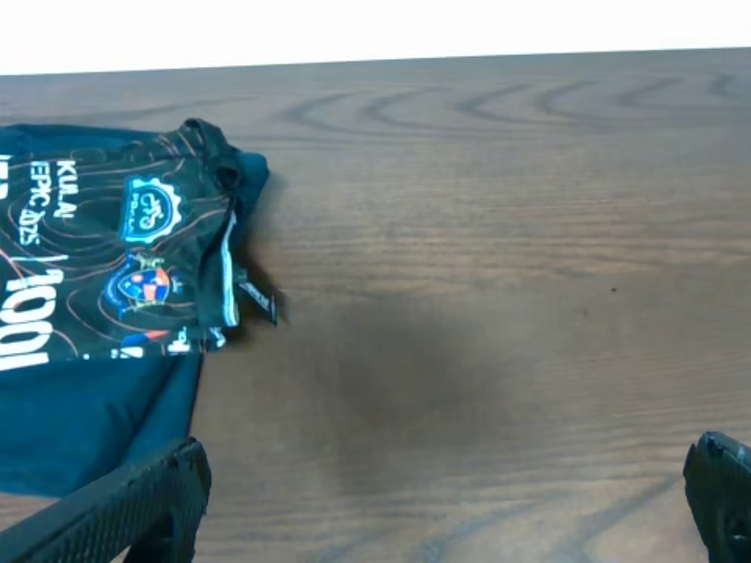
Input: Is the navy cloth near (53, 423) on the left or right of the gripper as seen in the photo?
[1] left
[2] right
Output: 1
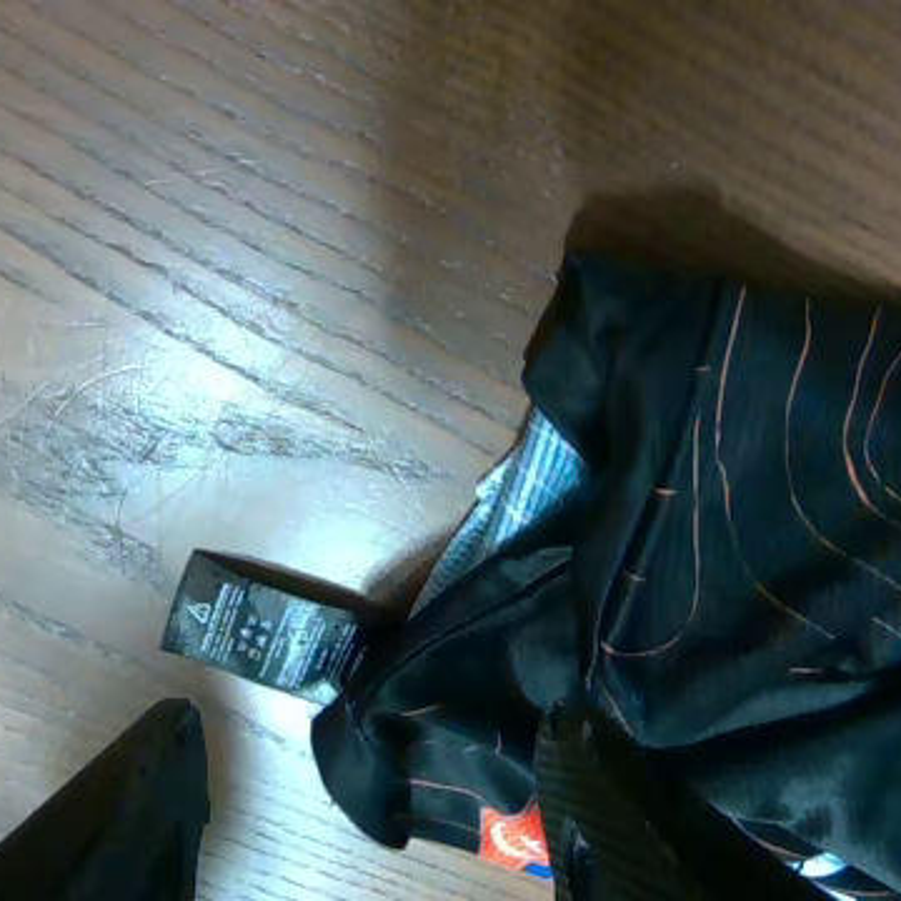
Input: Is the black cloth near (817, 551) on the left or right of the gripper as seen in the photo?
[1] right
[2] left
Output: 1
